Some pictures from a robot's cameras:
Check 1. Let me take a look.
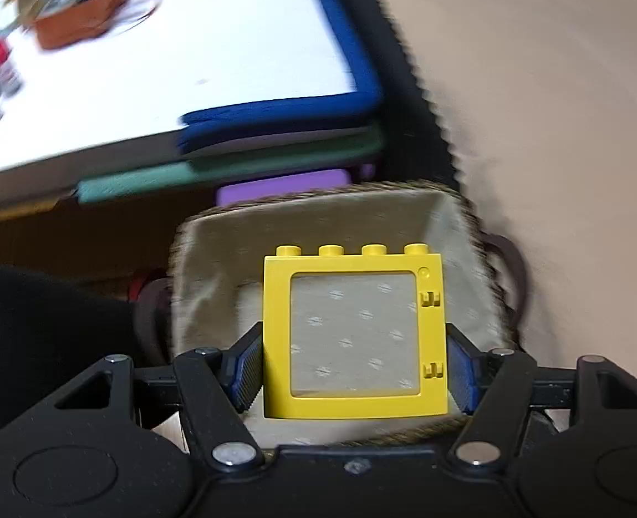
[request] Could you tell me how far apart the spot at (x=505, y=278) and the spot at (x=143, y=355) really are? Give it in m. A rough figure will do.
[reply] The 3D distance between the spot at (x=505, y=278) and the spot at (x=143, y=355) comes to 0.26 m.
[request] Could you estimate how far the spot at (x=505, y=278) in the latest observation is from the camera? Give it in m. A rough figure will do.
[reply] The image puts the spot at (x=505, y=278) in the latest observation at a depth of 0.28 m.
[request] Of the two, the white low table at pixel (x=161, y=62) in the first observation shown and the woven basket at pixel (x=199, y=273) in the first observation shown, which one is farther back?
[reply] Seen from the camera, of the white low table at pixel (x=161, y=62) in the first observation shown and the woven basket at pixel (x=199, y=273) in the first observation shown the further one is the white low table.
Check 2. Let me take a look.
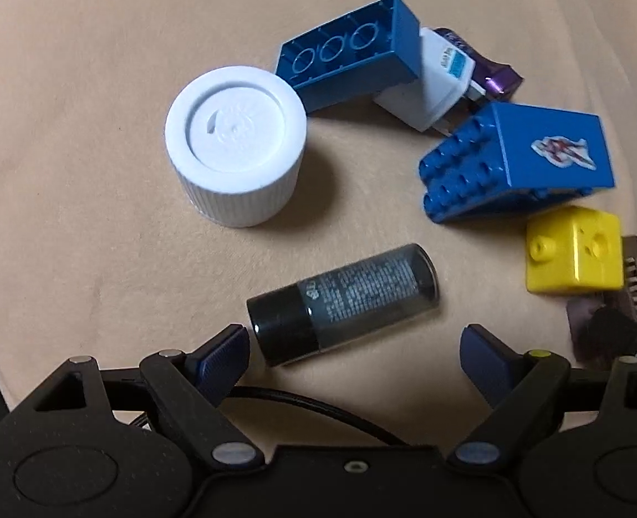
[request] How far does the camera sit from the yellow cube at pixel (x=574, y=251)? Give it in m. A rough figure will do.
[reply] The estimated depth of the yellow cube at pixel (x=574, y=251) from the camera is 0.15 m.
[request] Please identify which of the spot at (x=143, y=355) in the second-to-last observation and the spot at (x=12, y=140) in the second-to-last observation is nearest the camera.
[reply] Between the spot at (x=143, y=355) in the second-to-last observation and the spot at (x=12, y=140) in the second-to-last observation, the lens is nearest to the spot at (x=143, y=355) in the second-to-last observation.
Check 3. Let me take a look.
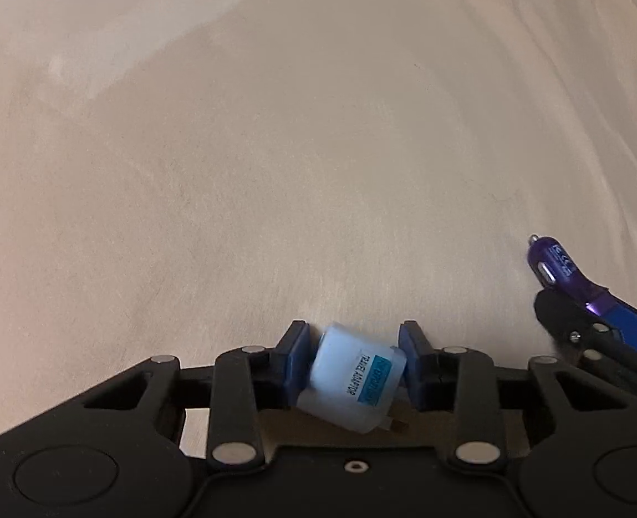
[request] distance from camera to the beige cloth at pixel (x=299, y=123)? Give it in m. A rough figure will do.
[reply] From the viewpoint of this photo, the beige cloth at pixel (x=299, y=123) is 0.21 m away.
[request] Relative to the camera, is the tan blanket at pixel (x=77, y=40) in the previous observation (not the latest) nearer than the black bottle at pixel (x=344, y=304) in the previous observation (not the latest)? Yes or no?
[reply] no
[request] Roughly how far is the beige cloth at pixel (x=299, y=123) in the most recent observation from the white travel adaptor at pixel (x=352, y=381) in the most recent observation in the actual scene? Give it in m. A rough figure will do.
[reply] distance from the beige cloth at pixel (x=299, y=123) in the most recent observation to the white travel adaptor at pixel (x=352, y=381) in the most recent observation is roughly 0.14 m
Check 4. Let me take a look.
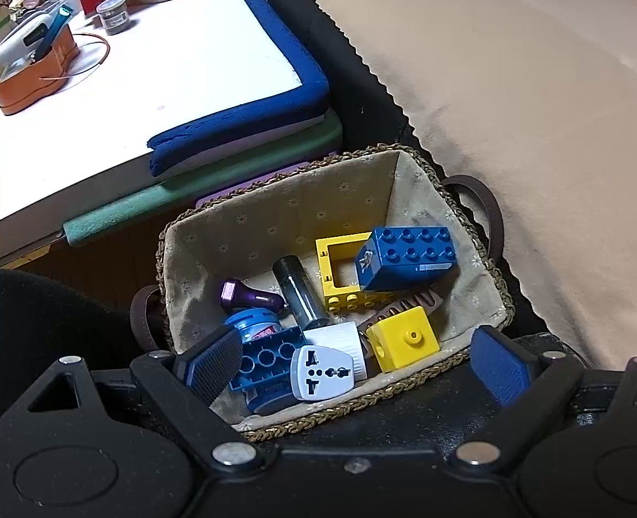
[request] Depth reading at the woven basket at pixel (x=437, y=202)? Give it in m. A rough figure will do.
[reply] The camera sees the woven basket at pixel (x=437, y=202) at a depth of 0.32 m.
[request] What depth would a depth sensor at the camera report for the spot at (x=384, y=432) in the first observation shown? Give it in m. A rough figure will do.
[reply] In camera coordinates, the spot at (x=384, y=432) in the first observation shown has a depth of 0.25 m.
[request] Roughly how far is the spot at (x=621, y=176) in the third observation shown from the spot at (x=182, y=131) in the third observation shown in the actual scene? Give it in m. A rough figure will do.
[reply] In the real scene, the spot at (x=621, y=176) in the third observation shown and the spot at (x=182, y=131) in the third observation shown are separated by 0.31 m, point to point.
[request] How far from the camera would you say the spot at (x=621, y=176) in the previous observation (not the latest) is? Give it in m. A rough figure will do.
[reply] The range from the camera to the spot at (x=621, y=176) in the previous observation (not the latest) is 0.26 m.
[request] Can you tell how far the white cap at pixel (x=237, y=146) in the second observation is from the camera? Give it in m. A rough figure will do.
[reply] The camera's distance to the white cap at pixel (x=237, y=146) in the second observation comes out to 0.13 m.
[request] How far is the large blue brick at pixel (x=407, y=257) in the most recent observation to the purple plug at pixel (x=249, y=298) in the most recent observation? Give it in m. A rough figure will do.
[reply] The segment joining the large blue brick at pixel (x=407, y=257) in the most recent observation and the purple plug at pixel (x=249, y=298) in the most recent observation has a length of 0.14 m.
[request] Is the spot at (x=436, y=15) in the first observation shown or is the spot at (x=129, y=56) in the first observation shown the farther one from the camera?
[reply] Checking the spot at (x=436, y=15) in the first observation shown against the spot at (x=129, y=56) in the first observation shown, the farther from the camera turns out to be the spot at (x=129, y=56) in the first observation shown.
